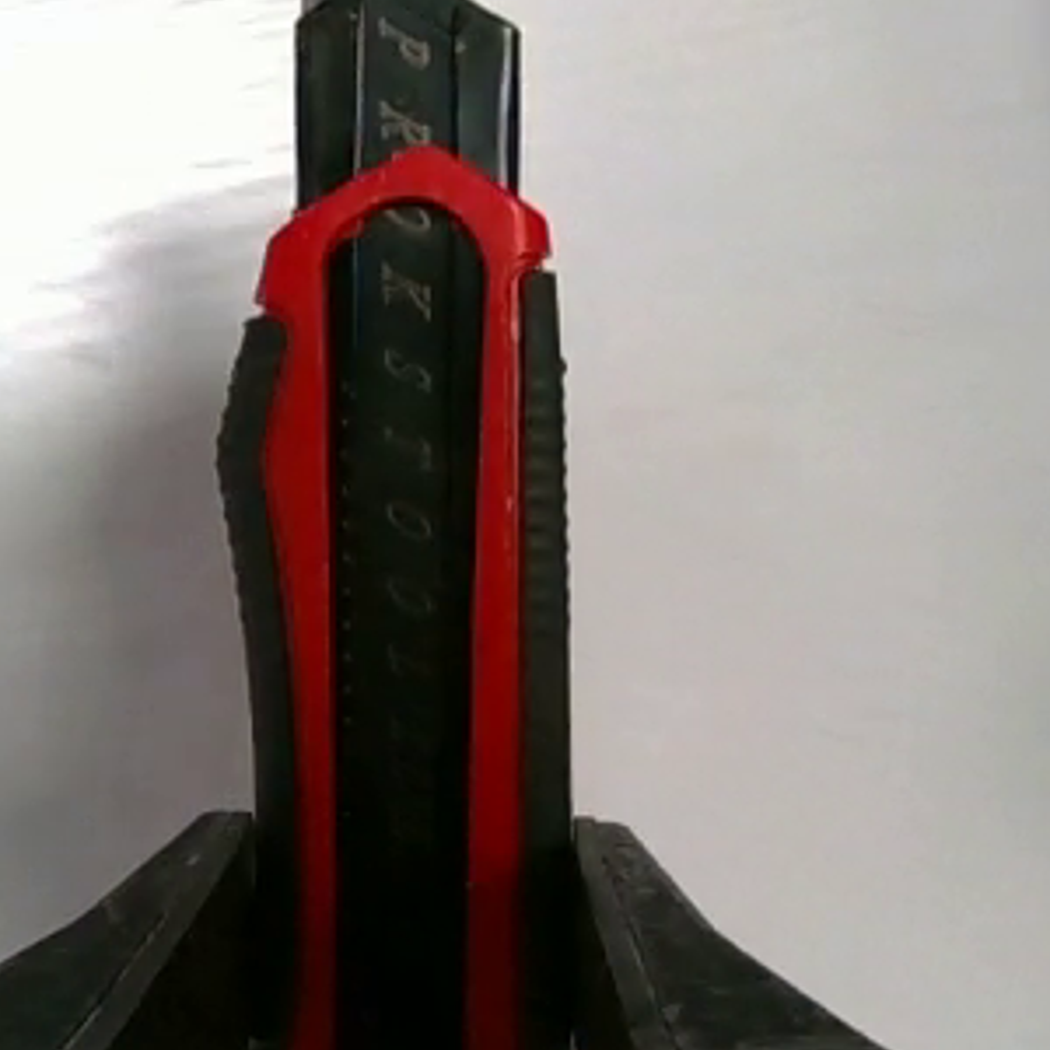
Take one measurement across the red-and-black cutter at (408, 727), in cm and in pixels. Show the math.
True size ≈ 3.0 cm
Edge pixels: (256, 727), (564, 728)
Size in pixels = √((564 − 256)² + (728 − 727)²) = 308 px
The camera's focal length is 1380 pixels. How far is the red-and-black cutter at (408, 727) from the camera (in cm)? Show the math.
Depth = focal length × true size ÷ size in pixels = 1380 × 3.0 ÷ 308 = 13.4 cm
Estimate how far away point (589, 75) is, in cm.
20.5
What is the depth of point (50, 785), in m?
0.200
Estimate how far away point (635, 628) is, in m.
0.227
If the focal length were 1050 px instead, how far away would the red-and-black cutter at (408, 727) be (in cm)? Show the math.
Depth = focal length × true size ÷ size in pixels = 1050 × 3.0 ÷ 308 = 10.2 cm
